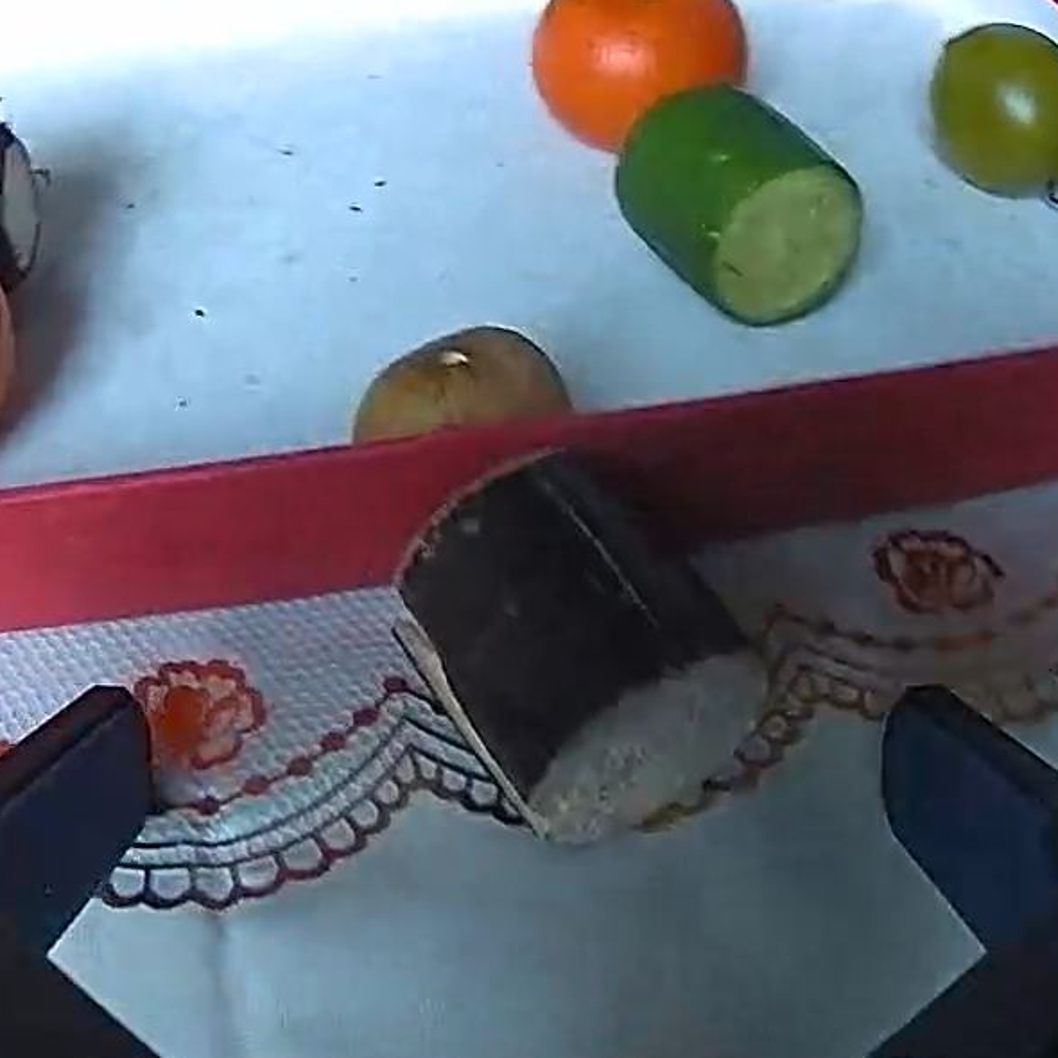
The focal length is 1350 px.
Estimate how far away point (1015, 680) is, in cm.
17.0
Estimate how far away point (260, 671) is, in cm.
17.1
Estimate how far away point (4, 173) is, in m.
0.209
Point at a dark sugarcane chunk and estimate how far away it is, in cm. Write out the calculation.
Location: (580, 646)
Edges: (459, 732), (696, 567)
Size in the image = √((696 − 459)² + (732 − 567)²) = 289 px
Real size ≈ 3.2 cm
Depth = focal length × real size / size in the image = 1350 × 3.2 / 289 = 14.9 cm
